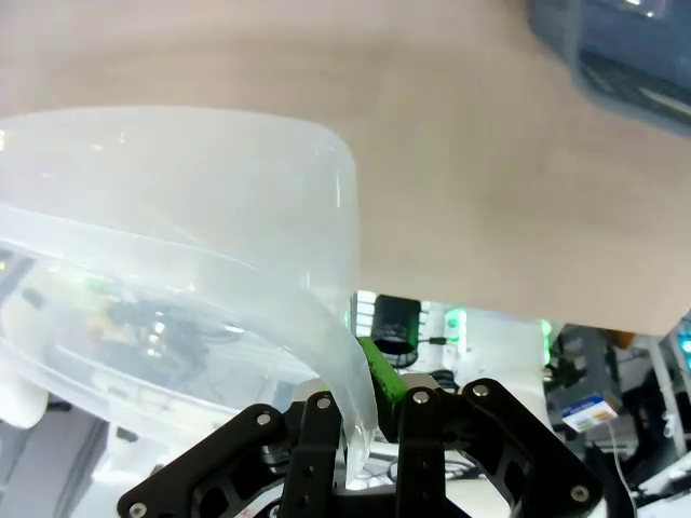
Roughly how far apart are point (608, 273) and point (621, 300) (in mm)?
53

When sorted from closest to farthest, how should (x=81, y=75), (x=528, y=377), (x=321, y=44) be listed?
(x=321, y=44) < (x=81, y=75) < (x=528, y=377)

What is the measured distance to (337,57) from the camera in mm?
271

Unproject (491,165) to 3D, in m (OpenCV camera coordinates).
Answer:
(0.123, -0.086, 0.308)

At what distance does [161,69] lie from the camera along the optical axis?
0.293 meters

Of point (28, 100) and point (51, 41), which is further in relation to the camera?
point (28, 100)

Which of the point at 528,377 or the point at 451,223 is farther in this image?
the point at 528,377

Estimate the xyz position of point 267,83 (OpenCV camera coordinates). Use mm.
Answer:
(-65, -150, 293)

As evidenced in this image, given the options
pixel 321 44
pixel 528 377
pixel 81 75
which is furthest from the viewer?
pixel 528 377

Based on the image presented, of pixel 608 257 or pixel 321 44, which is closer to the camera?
pixel 321 44

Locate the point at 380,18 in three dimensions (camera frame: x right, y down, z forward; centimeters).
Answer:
(2.5, -18.1, 24.5)

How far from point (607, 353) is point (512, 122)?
5.155 feet

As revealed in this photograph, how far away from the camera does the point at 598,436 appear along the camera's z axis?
1.753 meters

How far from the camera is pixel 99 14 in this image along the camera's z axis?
25.6 centimetres

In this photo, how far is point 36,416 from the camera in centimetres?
47.0

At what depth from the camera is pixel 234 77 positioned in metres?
0.292

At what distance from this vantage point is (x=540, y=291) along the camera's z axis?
1.277 feet

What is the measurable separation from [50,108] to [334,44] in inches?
13.12

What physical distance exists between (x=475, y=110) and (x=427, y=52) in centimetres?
6.0

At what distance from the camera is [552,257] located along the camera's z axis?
358 mm

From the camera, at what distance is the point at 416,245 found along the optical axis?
379 millimetres

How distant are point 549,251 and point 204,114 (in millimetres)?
349

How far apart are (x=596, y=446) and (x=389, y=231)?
2.308 m
